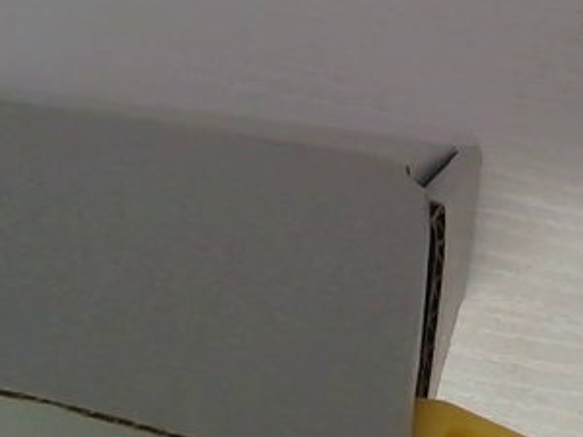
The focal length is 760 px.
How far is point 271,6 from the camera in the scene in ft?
0.650

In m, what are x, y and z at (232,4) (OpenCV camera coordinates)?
(-0.015, -0.057, 0.201)

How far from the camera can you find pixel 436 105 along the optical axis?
188mm

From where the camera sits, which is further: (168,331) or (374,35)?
(374,35)

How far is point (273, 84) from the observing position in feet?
0.654

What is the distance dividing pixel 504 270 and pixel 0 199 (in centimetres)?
12.9

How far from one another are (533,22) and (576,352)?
8.3 centimetres

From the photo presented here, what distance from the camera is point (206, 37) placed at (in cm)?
20.3

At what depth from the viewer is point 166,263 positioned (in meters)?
0.083

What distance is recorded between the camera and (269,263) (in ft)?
0.269

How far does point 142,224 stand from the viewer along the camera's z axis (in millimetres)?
86

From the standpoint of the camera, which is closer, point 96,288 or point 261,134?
point 96,288

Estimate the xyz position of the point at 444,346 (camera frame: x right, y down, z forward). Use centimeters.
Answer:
(3.8, 3.2, 18.8)

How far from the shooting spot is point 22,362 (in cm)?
7.8

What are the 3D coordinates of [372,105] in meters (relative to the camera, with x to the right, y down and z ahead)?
(0.021, -0.029, 0.192)

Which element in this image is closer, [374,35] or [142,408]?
[142,408]

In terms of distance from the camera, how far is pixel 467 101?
0.186 metres

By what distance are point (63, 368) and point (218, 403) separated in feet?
0.051

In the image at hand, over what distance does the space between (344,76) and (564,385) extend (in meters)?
0.095
